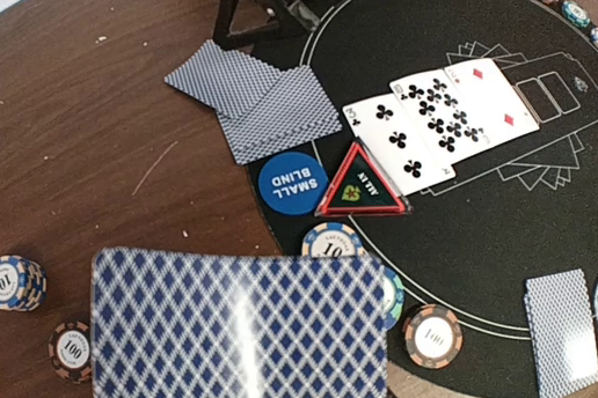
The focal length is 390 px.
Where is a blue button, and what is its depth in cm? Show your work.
Pixel: (291, 183)
Edge pixels: (263, 169), (320, 197)
Size in pixels = sqrt((320 - 263)^2 + (197 - 169)^2) = 64 px
Actual size ≈ 4.6 cm
Depth = focal length * actual size / size in pixels = 390 * 4.6 / 64 = 28.0 cm
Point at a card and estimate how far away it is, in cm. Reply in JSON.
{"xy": [379, 122], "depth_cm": 29.2}
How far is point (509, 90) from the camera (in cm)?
29.7
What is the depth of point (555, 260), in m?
0.237
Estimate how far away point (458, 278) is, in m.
0.242
